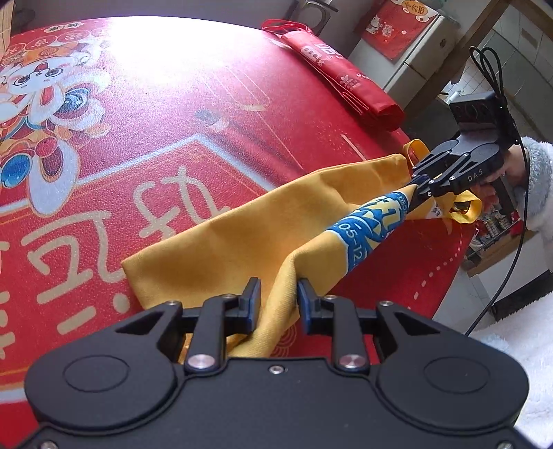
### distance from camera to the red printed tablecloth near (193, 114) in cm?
26.5 centimeters

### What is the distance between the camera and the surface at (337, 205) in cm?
23.4 centimeters

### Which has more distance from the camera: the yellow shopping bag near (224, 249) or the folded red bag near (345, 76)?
the folded red bag

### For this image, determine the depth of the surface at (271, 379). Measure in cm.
5.4 centimeters

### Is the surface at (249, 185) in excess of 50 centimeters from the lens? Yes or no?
no

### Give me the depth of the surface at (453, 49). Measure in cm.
138.6 centimeters

